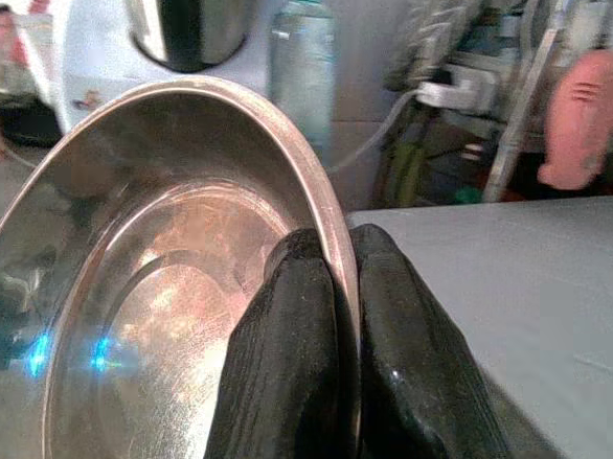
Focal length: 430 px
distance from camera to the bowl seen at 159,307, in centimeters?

16.0 cm

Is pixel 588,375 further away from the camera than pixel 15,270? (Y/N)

Y

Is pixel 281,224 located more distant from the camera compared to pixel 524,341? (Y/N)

N

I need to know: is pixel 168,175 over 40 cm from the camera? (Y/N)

N

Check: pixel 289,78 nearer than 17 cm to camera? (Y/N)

N

